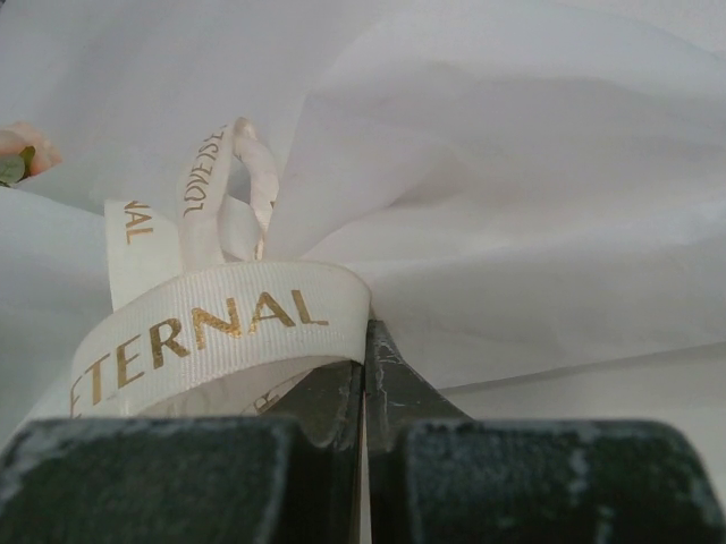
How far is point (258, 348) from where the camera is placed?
99mm

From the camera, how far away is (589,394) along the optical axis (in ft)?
0.48

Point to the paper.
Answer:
(591, 170)

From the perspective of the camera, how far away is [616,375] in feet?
0.47

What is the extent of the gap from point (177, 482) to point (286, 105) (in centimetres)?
25.7

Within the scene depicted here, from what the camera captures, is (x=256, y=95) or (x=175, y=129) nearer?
(x=256, y=95)

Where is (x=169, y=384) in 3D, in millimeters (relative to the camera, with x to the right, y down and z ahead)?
(-37, 21, 93)

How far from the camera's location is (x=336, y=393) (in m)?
0.09

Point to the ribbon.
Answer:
[218,323]

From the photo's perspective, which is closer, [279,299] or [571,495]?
[571,495]

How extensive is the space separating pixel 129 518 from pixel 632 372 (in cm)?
14.6

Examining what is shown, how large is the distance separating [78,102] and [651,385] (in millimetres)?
497

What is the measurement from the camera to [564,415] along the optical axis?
15.0cm

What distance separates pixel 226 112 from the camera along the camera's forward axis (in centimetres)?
29.8

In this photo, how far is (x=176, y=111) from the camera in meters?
0.34

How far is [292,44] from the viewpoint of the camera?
0.27 m

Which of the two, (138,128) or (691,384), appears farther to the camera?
(138,128)

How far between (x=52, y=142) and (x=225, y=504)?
21.05 inches

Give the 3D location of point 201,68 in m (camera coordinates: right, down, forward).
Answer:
(-0.109, -0.137, 0.328)
